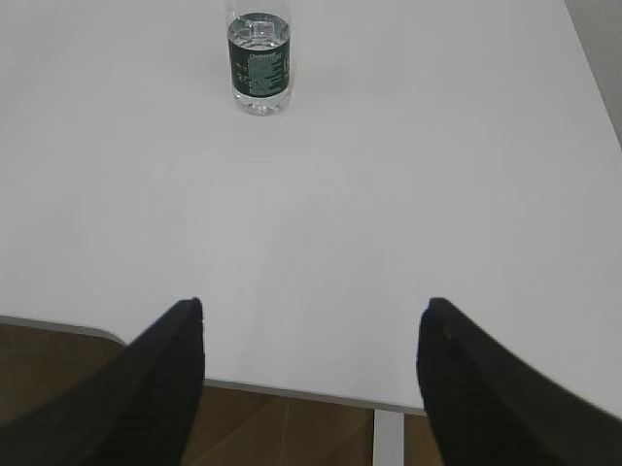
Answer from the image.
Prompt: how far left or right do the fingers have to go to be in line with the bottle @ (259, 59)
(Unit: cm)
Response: 3.7 cm to the left to line up with the bottle @ (259, 59).

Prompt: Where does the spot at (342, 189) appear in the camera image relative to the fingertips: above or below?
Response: In the camera image, the spot at (342, 189) is above the fingertips.

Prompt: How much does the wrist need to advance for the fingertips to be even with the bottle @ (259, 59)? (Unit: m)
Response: Roughly 0.357 m ahead of the tips.

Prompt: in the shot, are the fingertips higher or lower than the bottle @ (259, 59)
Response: In the shot, the fingertips appear lower than the bottle @ (259, 59).

